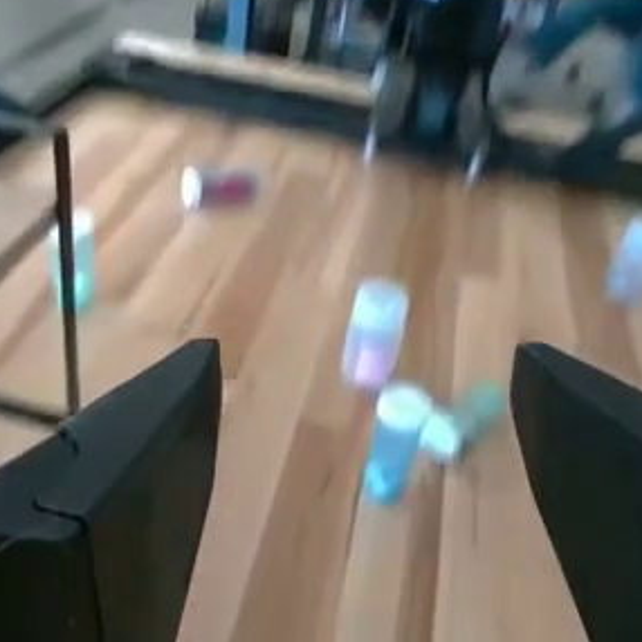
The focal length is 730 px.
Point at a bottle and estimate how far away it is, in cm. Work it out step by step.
Location: (382, 299)
Edges: (361, 387), (387, 282)
Size in pixels = √((387 − 361)² + (387 − 282)²) = 108 px
Real size ≈ 6.9 cm
Depth = focal length × real size / size in pixels = 730 × 6.9 / 108 = 46.6 cm
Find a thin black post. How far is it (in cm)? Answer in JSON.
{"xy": [63, 135], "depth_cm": 30.8}
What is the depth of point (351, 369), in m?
0.460
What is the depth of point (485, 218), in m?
0.662
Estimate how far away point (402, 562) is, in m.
0.364
